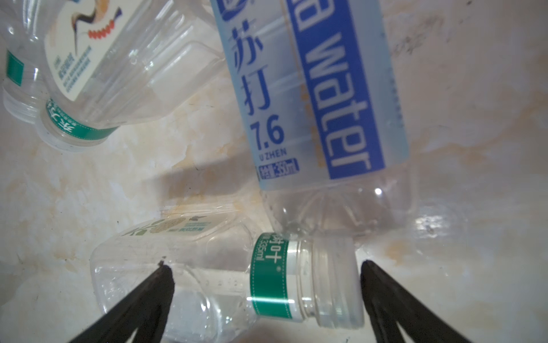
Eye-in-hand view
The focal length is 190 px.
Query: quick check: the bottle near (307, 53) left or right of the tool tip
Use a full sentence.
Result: Horizontally, the bottle near (307, 53) is offset from the gripper to the right.
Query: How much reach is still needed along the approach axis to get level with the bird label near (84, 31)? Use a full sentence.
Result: The approach-axis offset between the TCP and the bird label near (84, 31) is 39 mm.
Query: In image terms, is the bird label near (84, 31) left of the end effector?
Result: yes
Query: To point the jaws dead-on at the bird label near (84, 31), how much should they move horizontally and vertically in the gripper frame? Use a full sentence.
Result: Aligning the claw with the bird label near (84, 31) in the tool frame takes 79 mm left and 98 mm up.
